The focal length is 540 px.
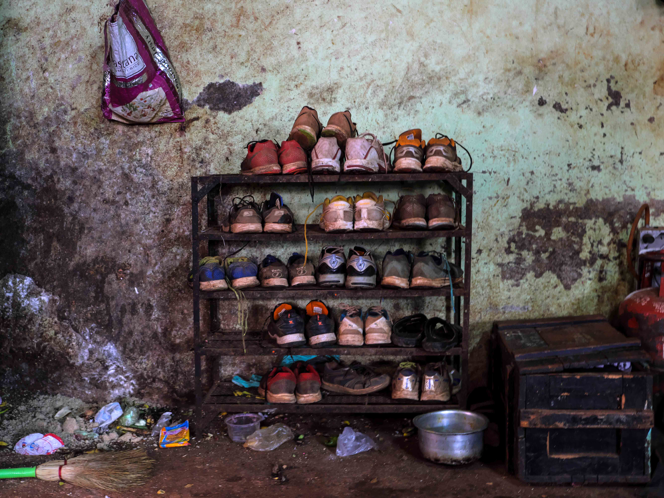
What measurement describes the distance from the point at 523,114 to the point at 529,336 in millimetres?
1385

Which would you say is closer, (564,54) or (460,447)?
(460,447)

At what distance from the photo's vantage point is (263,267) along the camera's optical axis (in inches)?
126

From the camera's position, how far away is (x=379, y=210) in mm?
2991

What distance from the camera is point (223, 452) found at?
9.98 feet

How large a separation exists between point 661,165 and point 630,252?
0.58 metres

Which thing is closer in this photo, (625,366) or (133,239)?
(625,366)

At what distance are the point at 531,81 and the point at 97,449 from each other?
3397 millimetres

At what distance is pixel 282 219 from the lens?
3030mm

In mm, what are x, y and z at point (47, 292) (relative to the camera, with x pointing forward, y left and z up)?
(3653, 1904, -294)

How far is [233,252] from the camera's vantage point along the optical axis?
11.7ft

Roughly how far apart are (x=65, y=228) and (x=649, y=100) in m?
3.84

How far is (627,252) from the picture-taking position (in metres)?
3.34

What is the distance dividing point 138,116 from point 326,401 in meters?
2.11

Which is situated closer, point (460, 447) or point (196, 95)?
point (460, 447)

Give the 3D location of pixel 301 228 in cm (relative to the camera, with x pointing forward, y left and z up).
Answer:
(320, 18, 12)

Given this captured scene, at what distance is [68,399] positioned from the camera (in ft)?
12.0

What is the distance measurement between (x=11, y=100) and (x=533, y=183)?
11.2 ft

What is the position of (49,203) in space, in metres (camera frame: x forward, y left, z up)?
(3.60, 1.86, 0.30)

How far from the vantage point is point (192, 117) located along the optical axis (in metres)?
3.49

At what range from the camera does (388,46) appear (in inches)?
133
